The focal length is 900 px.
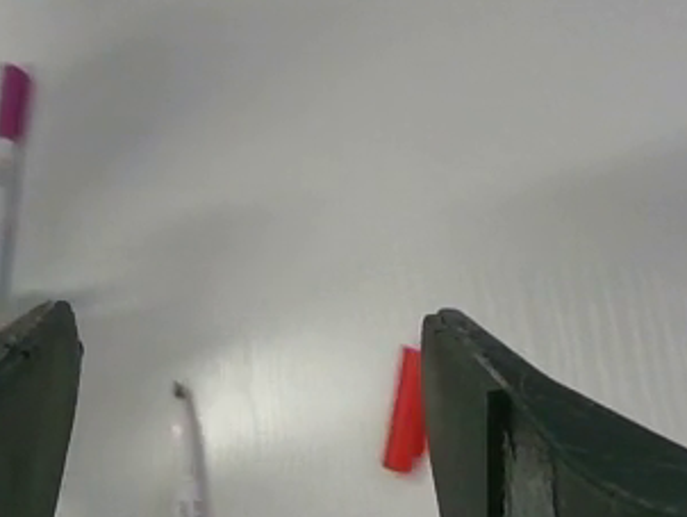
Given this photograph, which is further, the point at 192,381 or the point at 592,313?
the point at 192,381

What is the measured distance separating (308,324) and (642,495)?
0.27 meters

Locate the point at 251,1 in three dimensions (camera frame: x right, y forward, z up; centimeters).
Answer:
(-4.2, 40.2, 11.7)

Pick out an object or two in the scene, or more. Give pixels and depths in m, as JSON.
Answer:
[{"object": "red cap", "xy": [403, 408], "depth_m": 0.308}]

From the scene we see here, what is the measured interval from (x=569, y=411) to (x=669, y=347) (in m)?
0.22

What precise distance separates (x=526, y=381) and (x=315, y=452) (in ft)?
0.72

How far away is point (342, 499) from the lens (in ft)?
1.02

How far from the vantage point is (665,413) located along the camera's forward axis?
292 mm

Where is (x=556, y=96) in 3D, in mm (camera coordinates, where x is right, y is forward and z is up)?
(80, 342, 61)

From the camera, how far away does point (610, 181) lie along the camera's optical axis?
12.78 inches

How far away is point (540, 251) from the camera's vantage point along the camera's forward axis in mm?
322

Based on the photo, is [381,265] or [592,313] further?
[381,265]

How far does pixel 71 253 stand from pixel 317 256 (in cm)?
11.3

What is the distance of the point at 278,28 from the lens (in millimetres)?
392

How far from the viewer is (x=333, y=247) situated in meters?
0.35

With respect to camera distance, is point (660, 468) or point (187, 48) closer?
point (660, 468)

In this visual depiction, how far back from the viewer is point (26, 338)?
12.5 cm

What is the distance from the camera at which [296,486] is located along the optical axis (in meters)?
0.32
